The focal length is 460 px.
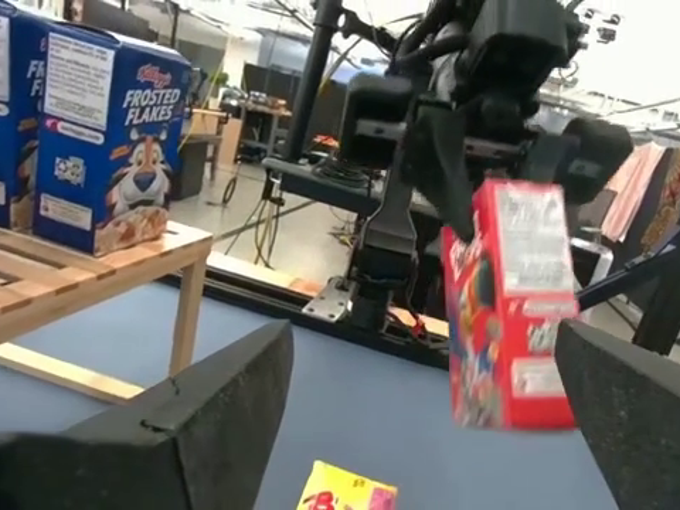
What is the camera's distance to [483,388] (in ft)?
0.69

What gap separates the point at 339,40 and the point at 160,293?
30.40 inches

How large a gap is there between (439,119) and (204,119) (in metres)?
4.83

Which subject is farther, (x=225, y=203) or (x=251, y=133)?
(x=251, y=133)

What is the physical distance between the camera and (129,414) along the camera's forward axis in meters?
0.07

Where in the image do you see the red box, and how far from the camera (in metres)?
(512, 306), 0.202 metres

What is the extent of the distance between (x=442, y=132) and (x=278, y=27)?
4833 millimetres

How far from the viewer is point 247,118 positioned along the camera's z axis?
4.94 meters

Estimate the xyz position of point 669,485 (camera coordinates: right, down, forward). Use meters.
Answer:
(0.051, 0.036, 0.065)

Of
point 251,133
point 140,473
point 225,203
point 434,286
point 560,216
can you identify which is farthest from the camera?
point 251,133

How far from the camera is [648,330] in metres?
0.53

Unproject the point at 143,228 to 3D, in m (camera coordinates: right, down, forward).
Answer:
(-0.129, -0.017, 0.318)

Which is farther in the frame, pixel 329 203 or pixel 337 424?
pixel 329 203

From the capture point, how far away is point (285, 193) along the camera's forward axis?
113.7 centimetres

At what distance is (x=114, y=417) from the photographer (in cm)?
6.5

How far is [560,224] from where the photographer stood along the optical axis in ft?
0.70

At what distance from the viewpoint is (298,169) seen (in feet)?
3.63

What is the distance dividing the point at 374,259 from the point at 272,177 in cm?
63.3
